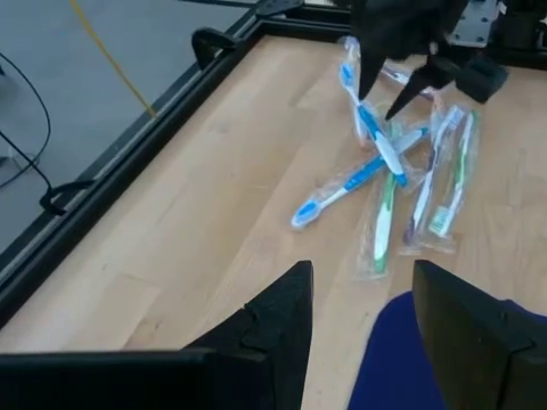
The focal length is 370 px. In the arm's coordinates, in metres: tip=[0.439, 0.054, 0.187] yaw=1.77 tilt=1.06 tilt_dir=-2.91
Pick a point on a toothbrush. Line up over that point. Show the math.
Toothbrush: pixel (312, 208)
Going straight down, the gripper lands: below the image
Offset right in the image: about -0.033 m
Offset up in the image: about 0.173 m
Image right, in the arm's axes = (cos(yaw), sin(yaw)) = (cos(1.77), sin(1.77)) = (-0.198, 0.980)
Image up, in the arm's axes = (-sin(yaw), cos(yaw)) = (-0.980, -0.198)
Move = offset right * image right + offset up * image up = -0.033 * (-0.198, 0.980) + 0.173 * (-0.980, -0.198) = (-0.163, -0.067) m
Goal = tip + move = (0.439, 0.054) + (-0.163, -0.067) = (0.276, -0.013) m
Length of the move = sqrt((-0.163)^2 + (-0.067)^2) = 0.176 m
Lined up before moving (within 0.02 m)? 0.176 >= 0.02, so no
